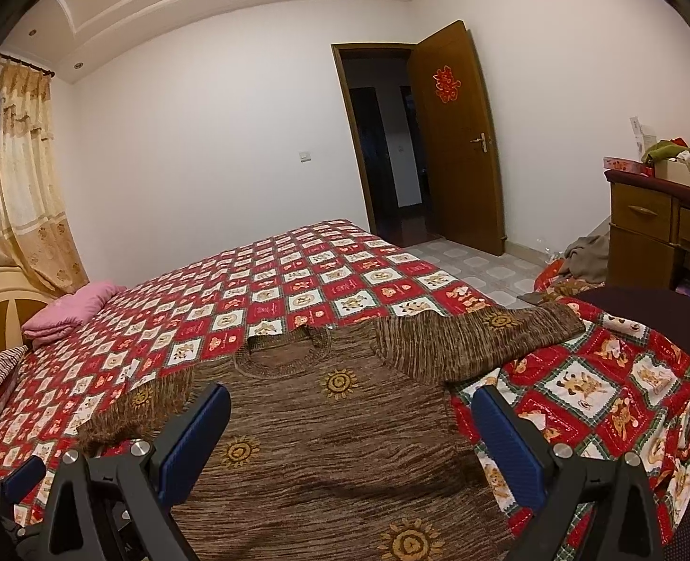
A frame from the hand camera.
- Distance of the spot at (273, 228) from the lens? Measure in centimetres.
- The depth is 216.3 centimetres.
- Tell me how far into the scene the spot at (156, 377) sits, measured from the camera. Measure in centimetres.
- Around 43.3 centimetres.
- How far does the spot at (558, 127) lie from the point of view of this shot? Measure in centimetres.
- 121.3 centimetres, roughly.
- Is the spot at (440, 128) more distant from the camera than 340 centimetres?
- no
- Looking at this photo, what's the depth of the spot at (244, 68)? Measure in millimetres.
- Roughly 1707 millimetres.
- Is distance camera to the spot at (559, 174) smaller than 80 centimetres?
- no
